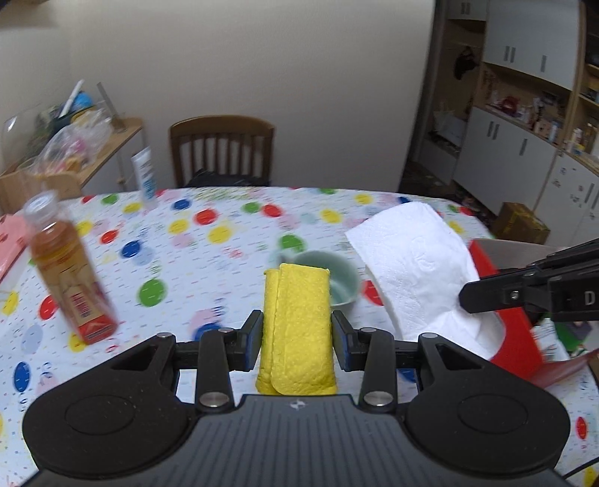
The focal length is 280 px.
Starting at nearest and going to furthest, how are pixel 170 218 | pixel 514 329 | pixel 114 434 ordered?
pixel 114 434
pixel 514 329
pixel 170 218

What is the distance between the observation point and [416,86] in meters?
1.122

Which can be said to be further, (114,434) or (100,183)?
(100,183)

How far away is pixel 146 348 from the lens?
8.3 cm

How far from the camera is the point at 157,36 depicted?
0.777 metres

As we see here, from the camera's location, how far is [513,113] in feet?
5.818

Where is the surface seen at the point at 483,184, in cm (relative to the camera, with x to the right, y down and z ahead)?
(167.2, -58.2, 206.5)

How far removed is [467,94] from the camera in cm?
225.8

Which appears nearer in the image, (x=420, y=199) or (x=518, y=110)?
(x=420, y=199)

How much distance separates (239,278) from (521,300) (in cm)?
35.0

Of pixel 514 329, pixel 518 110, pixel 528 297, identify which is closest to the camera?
pixel 528 297

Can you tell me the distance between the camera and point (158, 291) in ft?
1.178

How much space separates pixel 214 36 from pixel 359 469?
4.090 feet

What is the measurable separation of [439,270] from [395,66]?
1.302m

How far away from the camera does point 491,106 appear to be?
76.26 inches

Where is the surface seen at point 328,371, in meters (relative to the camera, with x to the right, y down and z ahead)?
(0.016, 0.061, 0.130)

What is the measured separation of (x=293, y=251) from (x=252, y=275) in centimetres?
8.4

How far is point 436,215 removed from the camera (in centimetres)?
18.1

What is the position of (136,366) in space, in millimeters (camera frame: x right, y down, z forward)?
(-53, 38, 76)

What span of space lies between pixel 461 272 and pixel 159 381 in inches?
6.48

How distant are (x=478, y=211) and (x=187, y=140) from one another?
2.477 metres

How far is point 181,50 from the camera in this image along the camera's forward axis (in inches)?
33.40
